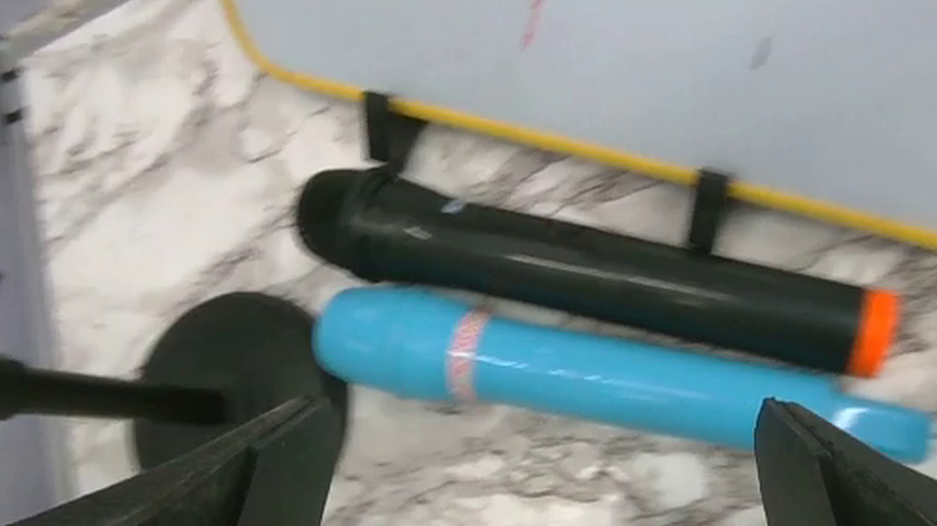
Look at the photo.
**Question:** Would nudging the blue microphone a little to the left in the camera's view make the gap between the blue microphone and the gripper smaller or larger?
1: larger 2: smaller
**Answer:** 1

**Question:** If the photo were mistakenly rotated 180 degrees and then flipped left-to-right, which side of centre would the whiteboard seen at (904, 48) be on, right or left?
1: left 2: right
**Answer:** 2

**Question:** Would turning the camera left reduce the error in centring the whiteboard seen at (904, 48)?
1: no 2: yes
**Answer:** 1

